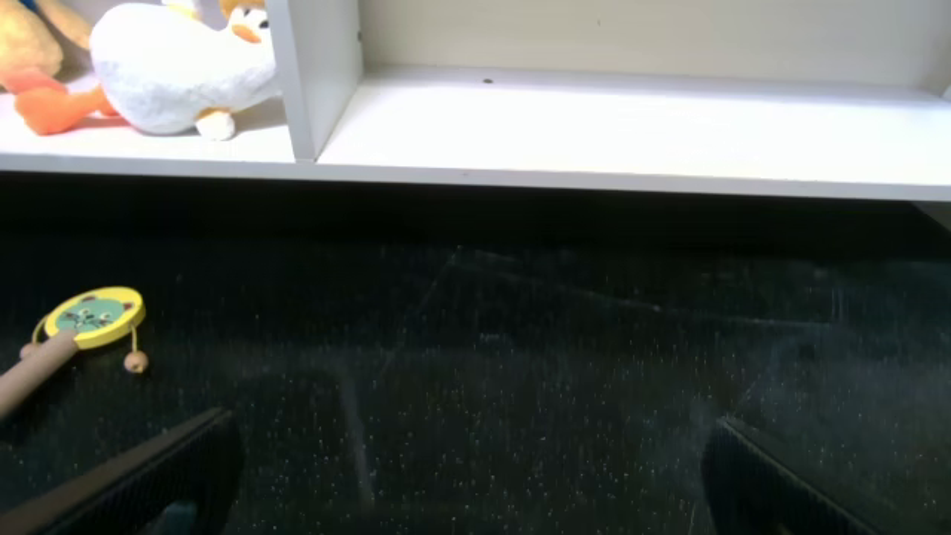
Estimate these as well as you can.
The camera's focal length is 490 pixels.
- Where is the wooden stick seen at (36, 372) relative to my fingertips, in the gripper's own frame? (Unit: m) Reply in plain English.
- Using the gripper's own axes, the move from the fingertips to the wooden stick seen at (36, 372) is 0.236 m to the left, 0.095 m down and 0.124 m forward.
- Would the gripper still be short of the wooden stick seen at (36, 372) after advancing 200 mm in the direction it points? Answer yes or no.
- No
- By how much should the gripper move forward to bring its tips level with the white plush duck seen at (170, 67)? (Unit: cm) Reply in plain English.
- The along-axis distance from the fingertips to the white plush duck seen at (170, 67) works out to 22.7 cm.
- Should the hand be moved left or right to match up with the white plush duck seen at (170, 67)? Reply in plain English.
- Measured against the claw, the white plush duck seen at (170, 67) lies left.
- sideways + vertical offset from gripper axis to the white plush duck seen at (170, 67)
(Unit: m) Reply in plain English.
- The sideways and vertical offset from the gripper's axis to the white plush duck seen at (170, 67) is 0.181 m to the left and 0.046 m up.
